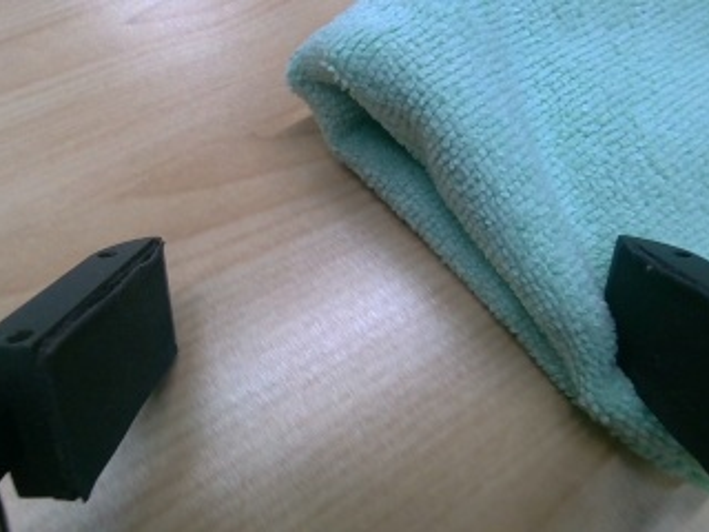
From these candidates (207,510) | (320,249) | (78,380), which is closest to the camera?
(78,380)

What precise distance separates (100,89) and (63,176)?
0.028 metres

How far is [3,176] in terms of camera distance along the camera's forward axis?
0.370ft

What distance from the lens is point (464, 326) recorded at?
0.103m

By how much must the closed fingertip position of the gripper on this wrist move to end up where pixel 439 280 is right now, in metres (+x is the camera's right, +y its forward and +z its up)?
(0.014, -0.001, -0.008)

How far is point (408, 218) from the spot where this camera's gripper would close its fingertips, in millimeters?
10

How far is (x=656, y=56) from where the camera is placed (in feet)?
0.339

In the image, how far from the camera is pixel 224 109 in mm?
124

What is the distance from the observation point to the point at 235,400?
9.4 centimetres

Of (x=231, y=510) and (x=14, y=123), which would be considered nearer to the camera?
(x=231, y=510)

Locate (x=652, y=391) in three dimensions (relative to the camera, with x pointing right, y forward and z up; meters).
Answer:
(0.049, 0.079, -0.021)

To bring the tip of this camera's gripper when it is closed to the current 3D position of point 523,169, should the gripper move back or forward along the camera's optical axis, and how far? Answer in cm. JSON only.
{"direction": "back", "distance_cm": 2.1}

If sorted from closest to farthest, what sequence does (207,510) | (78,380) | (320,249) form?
(78,380) < (207,510) < (320,249)

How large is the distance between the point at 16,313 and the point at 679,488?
0.380 feet

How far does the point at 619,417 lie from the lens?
8.3 centimetres

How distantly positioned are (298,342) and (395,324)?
0.82 inches

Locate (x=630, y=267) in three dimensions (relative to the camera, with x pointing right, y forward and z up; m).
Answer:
(0.048, 0.083, 0.000)

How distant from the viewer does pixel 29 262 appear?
0.104m

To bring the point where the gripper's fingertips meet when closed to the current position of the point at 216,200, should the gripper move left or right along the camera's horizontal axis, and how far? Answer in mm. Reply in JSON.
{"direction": "left", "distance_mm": 37}

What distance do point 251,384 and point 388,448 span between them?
30mm

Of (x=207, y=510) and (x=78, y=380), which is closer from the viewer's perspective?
(x=78, y=380)

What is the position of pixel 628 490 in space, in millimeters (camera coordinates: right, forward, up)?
(52, 90, -43)

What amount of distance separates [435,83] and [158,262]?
0.199 feet

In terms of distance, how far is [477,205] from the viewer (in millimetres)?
87

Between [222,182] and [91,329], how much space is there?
0.057m

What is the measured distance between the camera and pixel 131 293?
75mm

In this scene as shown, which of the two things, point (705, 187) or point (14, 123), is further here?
point (14, 123)
